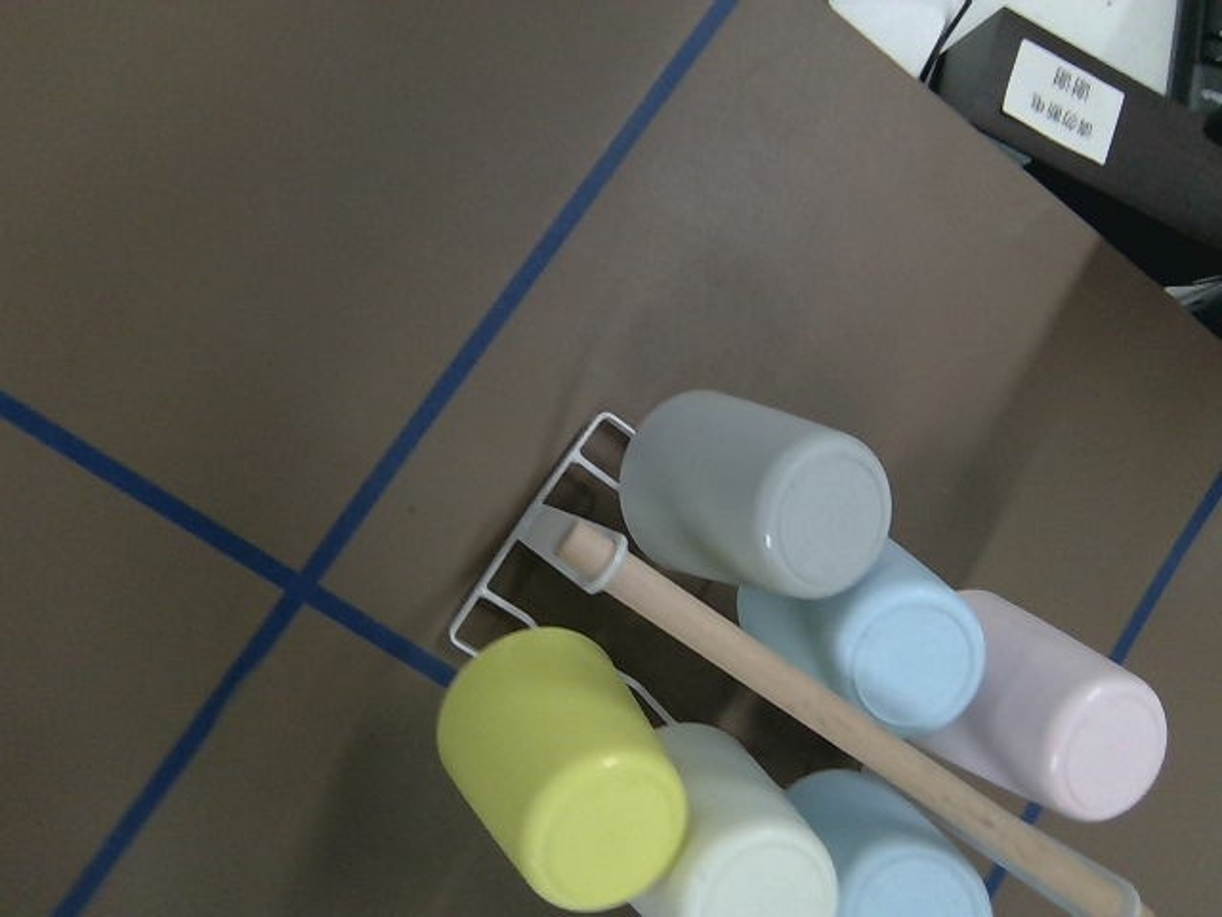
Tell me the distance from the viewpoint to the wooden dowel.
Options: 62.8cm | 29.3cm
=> 29.3cm
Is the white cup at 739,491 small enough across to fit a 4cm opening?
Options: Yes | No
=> No
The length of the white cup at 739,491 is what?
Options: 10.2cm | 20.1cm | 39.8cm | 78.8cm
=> 10.2cm
